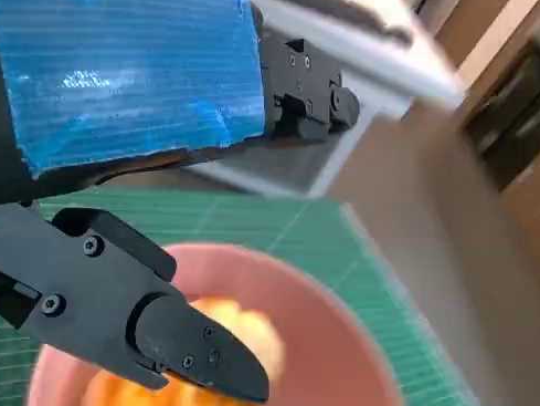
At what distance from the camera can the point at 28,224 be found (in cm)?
7.1

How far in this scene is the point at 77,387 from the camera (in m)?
0.20

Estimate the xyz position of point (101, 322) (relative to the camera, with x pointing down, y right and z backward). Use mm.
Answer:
(23, -32, -82)

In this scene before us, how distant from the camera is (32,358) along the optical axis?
0.845ft

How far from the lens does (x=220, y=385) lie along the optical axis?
0.326ft

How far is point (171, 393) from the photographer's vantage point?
0.668 feet

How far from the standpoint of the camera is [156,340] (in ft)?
0.29

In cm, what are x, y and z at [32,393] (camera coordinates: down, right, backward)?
(7.4, -9.3, -16.6)

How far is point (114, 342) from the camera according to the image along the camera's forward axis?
8.4cm

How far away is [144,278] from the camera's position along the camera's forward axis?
0.09 meters

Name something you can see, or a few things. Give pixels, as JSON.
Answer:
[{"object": "bowl", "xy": [350, 356]}]
